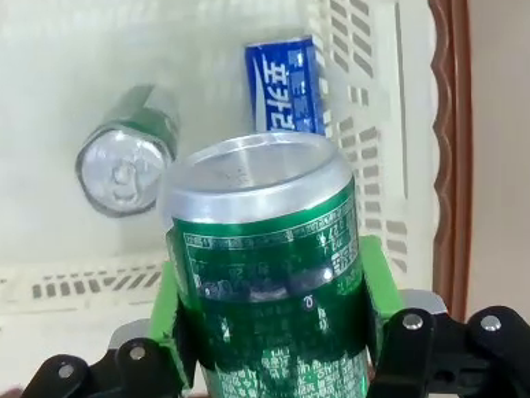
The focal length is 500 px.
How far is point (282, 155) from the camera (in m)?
0.124
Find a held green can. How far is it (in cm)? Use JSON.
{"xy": [269, 298], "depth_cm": 10.8}
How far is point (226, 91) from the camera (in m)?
0.383
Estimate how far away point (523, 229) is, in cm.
46.2
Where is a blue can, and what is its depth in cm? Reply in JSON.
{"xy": [282, 83], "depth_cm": 34.1}
